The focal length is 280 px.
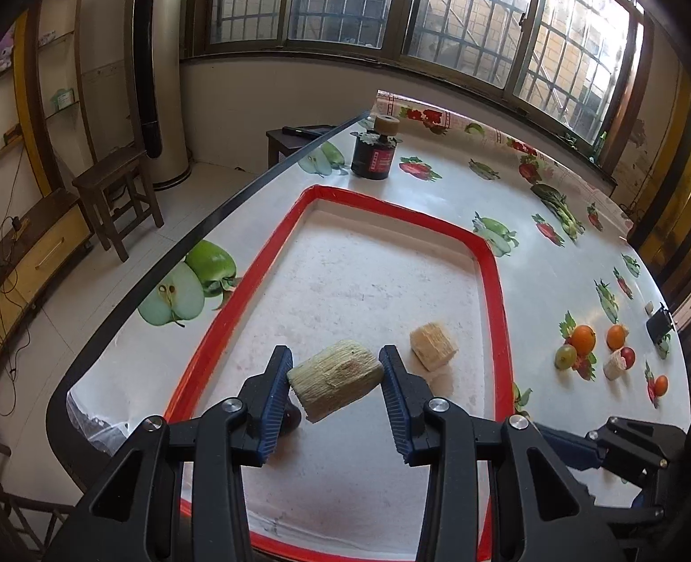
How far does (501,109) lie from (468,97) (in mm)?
174

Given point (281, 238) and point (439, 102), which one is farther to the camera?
point (439, 102)

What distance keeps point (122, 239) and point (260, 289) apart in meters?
1.416

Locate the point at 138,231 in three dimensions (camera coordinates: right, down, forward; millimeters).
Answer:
(-1194, -289, 1242)

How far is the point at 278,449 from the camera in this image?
0.138 metres

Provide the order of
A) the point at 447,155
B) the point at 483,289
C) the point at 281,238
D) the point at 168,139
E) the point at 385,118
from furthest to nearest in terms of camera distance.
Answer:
1. the point at 168,139
2. the point at 447,155
3. the point at 385,118
4. the point at 483,289
5. the point at 281,238

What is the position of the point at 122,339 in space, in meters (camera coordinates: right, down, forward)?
(-0.162, 0.043, 0.148)

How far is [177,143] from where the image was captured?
1.434 metres

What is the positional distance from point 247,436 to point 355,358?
5.4cm

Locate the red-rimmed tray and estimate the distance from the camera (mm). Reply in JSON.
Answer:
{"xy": [500, 311], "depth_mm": 216}

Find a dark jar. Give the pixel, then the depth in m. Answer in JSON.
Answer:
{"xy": [377, 152], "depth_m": 0.347}

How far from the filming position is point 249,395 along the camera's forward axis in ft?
0.278

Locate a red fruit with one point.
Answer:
(628, 356)

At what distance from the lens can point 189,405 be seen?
5.05 inches

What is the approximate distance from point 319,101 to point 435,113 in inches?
41.98

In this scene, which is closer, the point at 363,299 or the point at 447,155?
the point at 363,299

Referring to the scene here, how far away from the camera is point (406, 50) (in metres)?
1.047

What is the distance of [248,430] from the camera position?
0.232 ft

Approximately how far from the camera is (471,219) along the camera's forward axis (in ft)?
1.178

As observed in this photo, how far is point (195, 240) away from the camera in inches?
8.63
